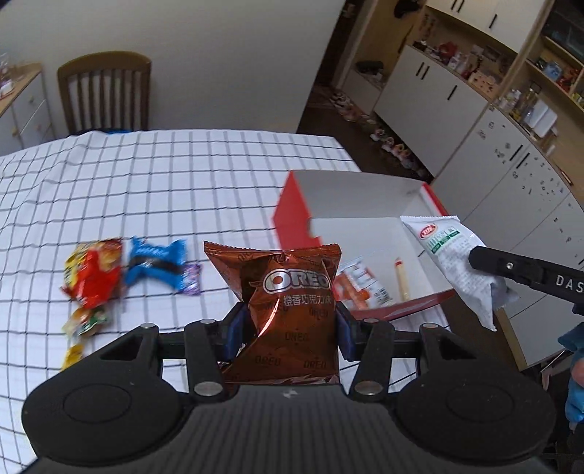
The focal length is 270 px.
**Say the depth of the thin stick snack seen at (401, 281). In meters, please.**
0.427m

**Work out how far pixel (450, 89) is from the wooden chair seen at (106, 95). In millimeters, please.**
2120mm

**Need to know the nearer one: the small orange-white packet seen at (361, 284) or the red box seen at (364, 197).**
The small orange-white packet

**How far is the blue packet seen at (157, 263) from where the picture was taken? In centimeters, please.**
30.1cm

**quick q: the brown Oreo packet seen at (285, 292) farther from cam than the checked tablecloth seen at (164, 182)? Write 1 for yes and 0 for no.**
0

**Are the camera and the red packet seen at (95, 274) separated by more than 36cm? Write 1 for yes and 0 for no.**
0

